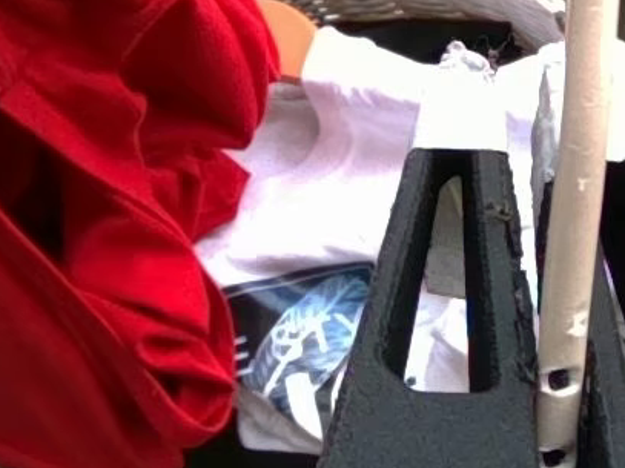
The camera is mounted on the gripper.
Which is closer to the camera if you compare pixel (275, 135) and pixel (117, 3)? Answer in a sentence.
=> Measured from the camera, the closer of pixel (275, 135) and pixel (117, 3) is pixel (117, 3).
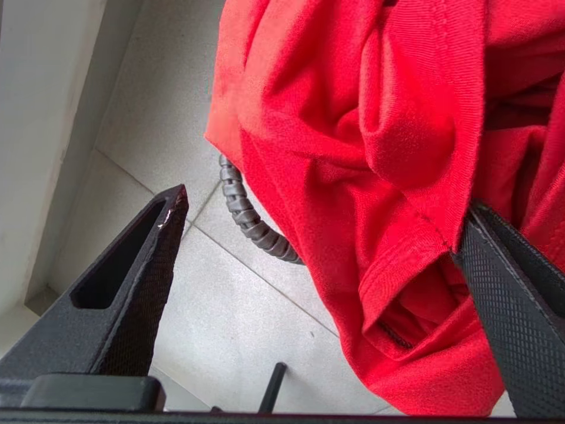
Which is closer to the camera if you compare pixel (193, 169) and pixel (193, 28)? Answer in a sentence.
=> Measured from the camera, the closer of pixel (193, 169) and pixel (193, 28) is pixel (193, 28).
